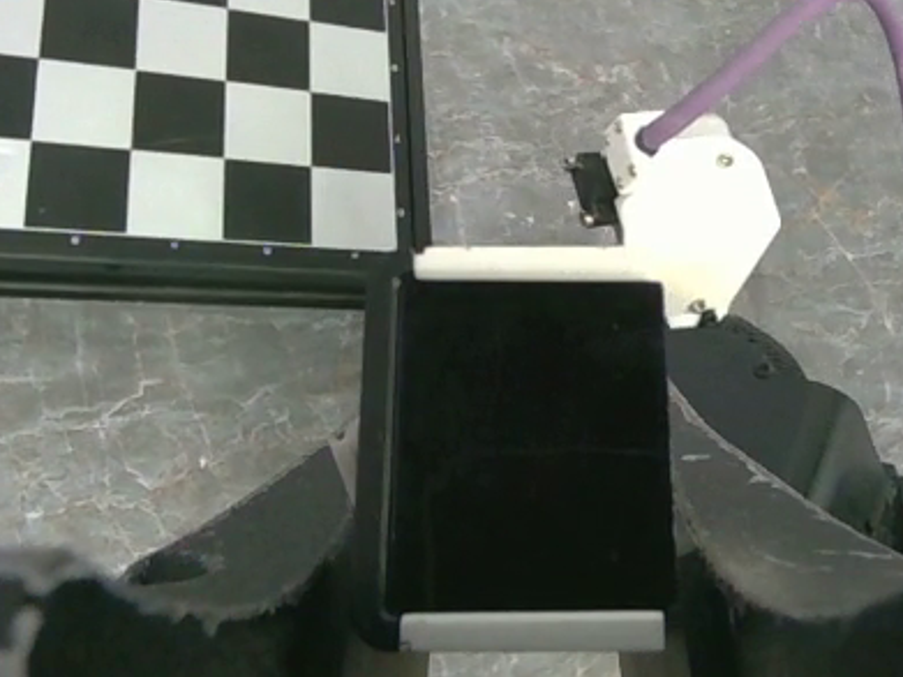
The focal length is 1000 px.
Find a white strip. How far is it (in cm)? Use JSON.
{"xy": [627, 629], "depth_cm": 7.3}
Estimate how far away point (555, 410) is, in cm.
7.8
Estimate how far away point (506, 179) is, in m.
0.501
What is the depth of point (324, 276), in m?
0.408
